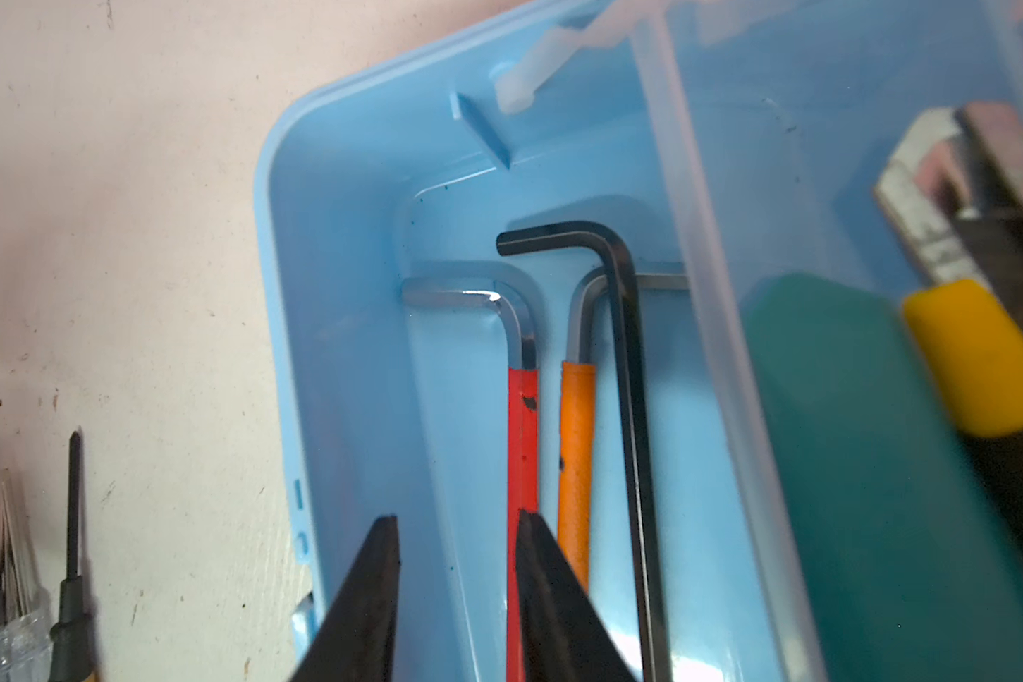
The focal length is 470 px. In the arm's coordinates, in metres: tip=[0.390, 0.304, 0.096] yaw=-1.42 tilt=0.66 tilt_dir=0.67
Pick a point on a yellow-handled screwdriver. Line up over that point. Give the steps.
Yellow-handled screwdriver: pixel (70, 668)
Going straight down, the gripper lands at: (522, 447)
Gap right in the image ≈ -0.220 m
Gap up in the image ≈ -0.114 m
Image right, in the arm's axes = (cos(yaw), sin(yaw)) = (cos(-1.42), sin(-1.42)) = (0.150, -0.989)
Image up, in the arm's axes = (-sin(yaw), cos(yaw)) = (0.989, 0.150)
Move = gap right · image right + gap up · image up = -0.220 · (0.150, -0.989) + (-0.114) · (0.989, 0.150) = (-0.146, 0.200) m
Target = tip + move = (0.390, 0.304) + (-0.146, 0.200) = (0.244, 0.504) m
Length of the move = √((-0.146)² + 0.200²) = 0.248 m
Already lined up (within 0.02 m)? 0.248 ≥ 0.02, so no
